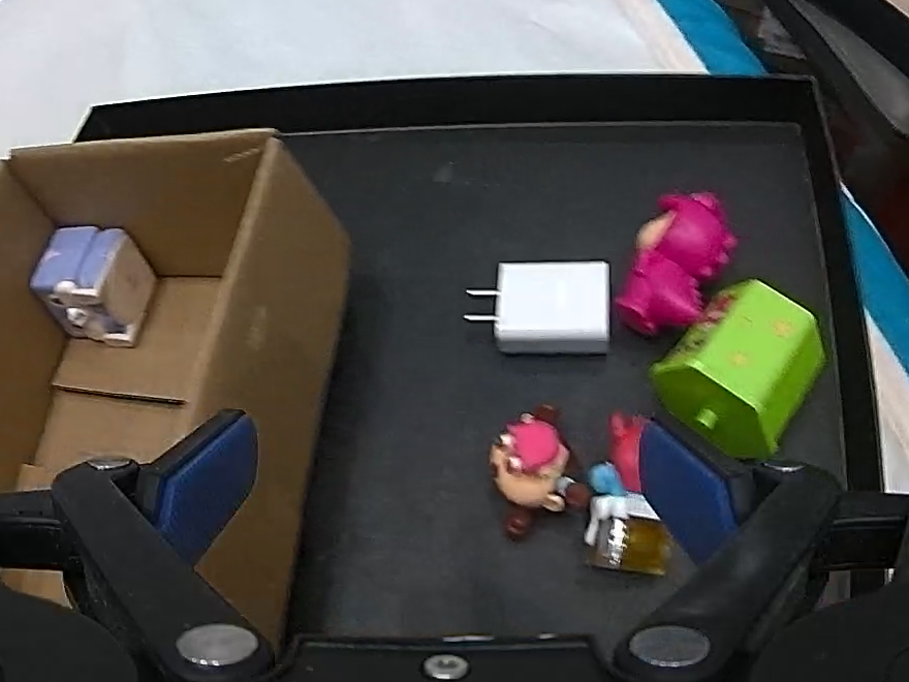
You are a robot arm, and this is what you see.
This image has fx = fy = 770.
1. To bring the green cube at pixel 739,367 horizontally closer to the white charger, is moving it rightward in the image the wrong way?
yes
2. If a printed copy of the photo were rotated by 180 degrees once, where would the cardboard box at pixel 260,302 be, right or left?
right
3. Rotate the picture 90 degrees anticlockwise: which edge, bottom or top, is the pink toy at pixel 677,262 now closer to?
top
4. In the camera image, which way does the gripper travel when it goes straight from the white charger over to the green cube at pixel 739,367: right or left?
right
